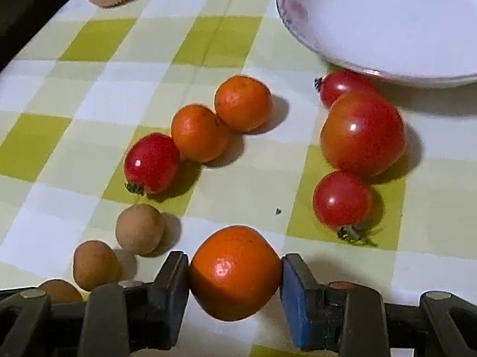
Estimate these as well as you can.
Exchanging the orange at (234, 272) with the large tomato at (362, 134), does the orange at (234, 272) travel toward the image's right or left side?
right
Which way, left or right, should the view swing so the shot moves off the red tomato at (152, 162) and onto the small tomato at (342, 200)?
right
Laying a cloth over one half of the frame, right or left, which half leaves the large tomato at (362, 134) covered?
right
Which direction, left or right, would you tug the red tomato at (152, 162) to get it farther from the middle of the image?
left
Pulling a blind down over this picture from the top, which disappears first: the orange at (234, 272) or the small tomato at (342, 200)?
the small tomato
